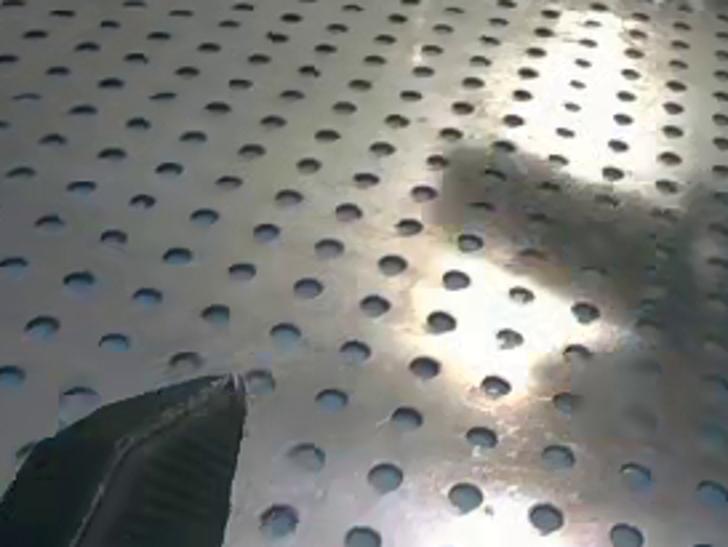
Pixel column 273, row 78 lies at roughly 29.5 centimetres from the camera.
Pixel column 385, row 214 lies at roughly 25.2 centimetres from the camera.
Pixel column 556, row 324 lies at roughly 22.6 centimetres from the camera.
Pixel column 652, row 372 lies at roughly 21.6 centimetres from the camera.
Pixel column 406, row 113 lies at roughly 28.8 centimetres from the camera.
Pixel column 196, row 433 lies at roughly 9.2 centimetres from the camera.
